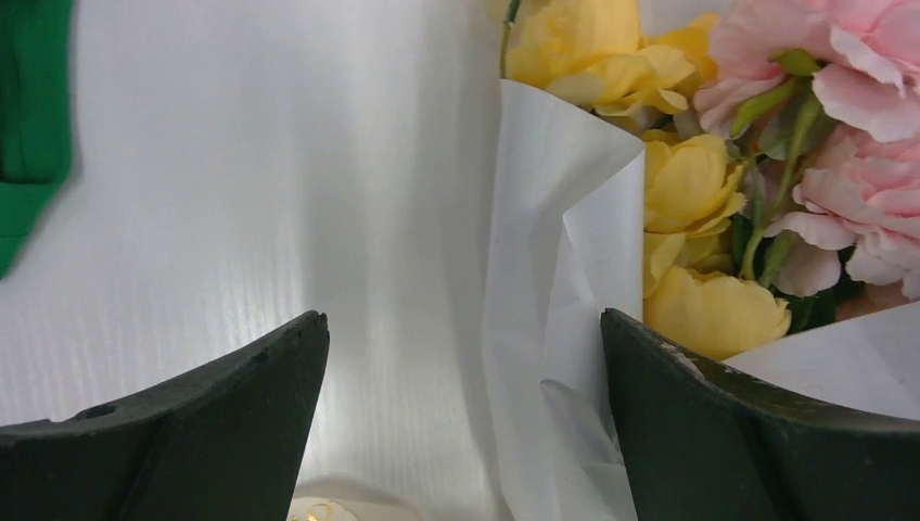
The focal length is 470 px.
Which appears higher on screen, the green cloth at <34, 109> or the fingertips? The green cloth at <34, 109> is higher in the photo.
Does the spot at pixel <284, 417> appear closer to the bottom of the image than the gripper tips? Yep.
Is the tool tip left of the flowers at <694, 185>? yep
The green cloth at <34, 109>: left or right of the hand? Left, judging by the image.
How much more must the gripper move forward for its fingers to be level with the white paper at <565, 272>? About 7 millimeters along the axis.
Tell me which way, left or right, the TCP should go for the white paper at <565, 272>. right
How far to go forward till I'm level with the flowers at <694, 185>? Approximately 38 millimeters.
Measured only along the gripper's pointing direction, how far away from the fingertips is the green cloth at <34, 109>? 66 millimeters from the fingertips.
